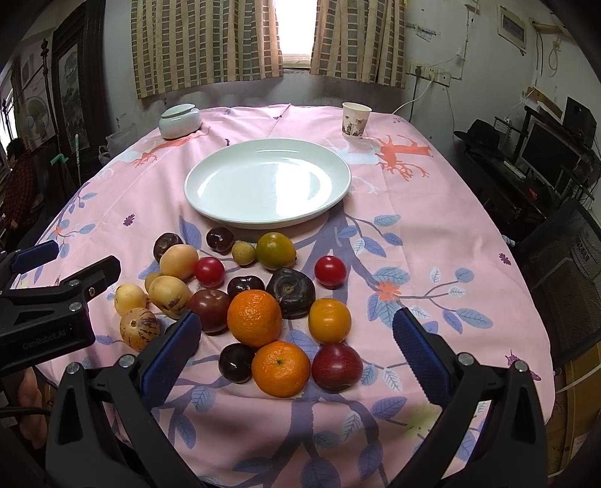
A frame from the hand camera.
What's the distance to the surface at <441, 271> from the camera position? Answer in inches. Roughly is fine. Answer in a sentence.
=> In camera coordinates, the surface at <441, 271> has a depth of 9 in.
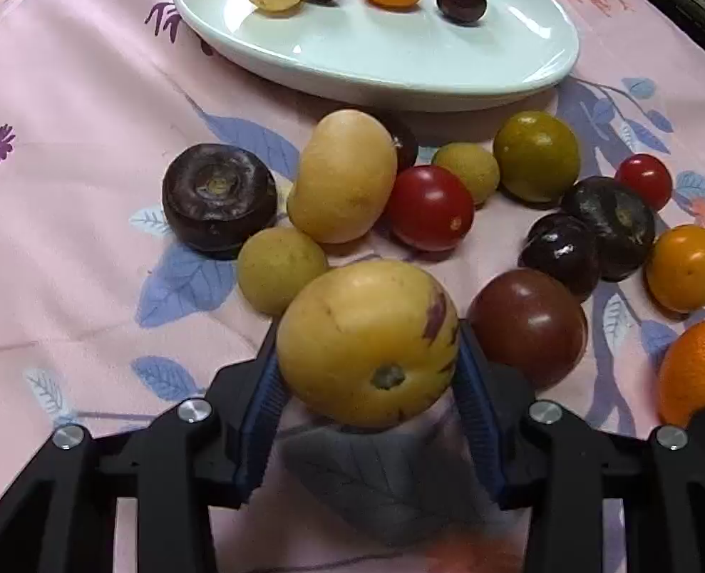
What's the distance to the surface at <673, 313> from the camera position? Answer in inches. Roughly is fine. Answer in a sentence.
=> In camera coordinates, the surface at <673, 313> has a depth of 6 in.
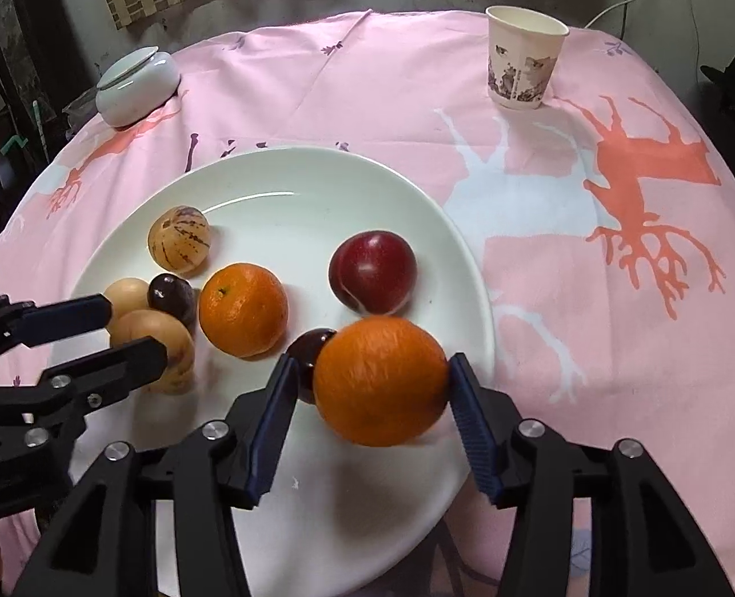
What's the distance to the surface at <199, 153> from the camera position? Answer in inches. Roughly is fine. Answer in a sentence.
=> In camera coordinates, the surface at <199, 153> has a depth of 11 in.
